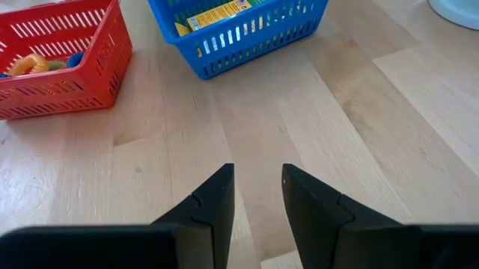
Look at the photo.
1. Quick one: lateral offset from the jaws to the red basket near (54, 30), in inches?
For the red basket near (54, 30): 8.3 in to the left.
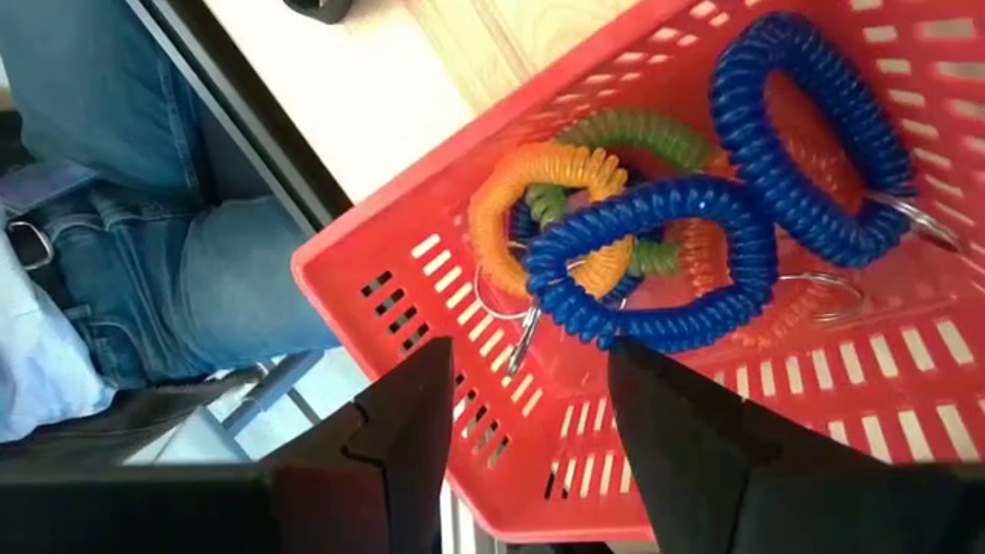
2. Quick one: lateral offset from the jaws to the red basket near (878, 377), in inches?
For the red basket near (878, 377): 3.4 in to the right.
